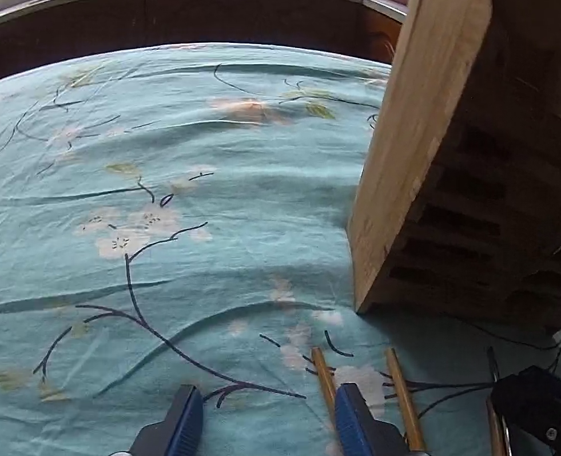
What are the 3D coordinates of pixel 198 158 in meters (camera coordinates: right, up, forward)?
(-0.054, 0.048, 0.232)

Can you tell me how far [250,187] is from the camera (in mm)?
217

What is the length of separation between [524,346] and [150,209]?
0.766 ft

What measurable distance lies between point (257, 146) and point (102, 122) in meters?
0.132

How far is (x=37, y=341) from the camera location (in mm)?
128

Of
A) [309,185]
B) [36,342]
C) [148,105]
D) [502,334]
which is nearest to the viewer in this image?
[36,342]

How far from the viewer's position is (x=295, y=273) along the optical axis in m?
0.175

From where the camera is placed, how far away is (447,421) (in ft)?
0.429

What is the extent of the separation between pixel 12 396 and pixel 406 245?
17.9 centimetres

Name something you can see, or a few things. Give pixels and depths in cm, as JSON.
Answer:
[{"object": "cloth-covered table", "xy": [63, 256], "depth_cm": 16.3}, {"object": "slatted wooden utensil holder", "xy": [509, 181], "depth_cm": 10.7}]

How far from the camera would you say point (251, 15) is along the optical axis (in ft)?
3.638

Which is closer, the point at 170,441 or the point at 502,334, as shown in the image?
the point at 170,441

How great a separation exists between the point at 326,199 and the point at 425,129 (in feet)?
0.360

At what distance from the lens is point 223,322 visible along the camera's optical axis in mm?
151

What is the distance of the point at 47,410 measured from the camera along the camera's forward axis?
0.353 ft

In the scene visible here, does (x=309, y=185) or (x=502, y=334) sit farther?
(x=309, y=185)

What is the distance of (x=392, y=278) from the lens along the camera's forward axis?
14.9cm

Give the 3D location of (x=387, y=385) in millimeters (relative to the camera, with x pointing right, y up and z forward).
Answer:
(48, -67, 140)
